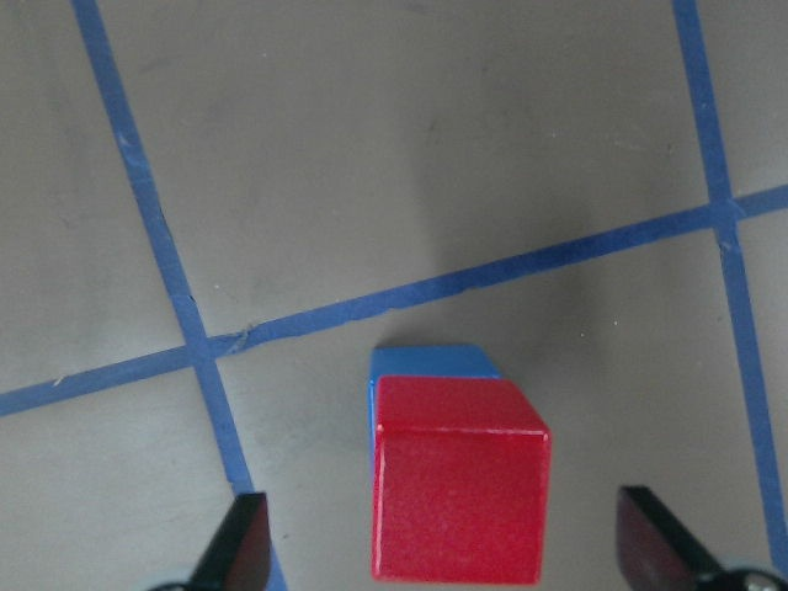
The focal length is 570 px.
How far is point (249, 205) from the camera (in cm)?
24.3
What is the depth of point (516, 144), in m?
0.240
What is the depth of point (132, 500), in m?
0.261
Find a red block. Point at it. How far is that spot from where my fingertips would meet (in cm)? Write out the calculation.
Where the fingertips would meet: at (438, 501), depth ≈ 16.0 cm
Red block: at (461, 442), depth ≈ 15.8 cm
Forward = object depth − fingertip depth = 15.8 − 16.0 = -0.2 cm
Right of the fingertips ≈ 0.6 cm
Down from the fingertips ≈ -1.7 cm
Distance = √(forward² + right² + down²) = √((-0.2)² + 0.6² + (-1.7)²) = 1.8 cm
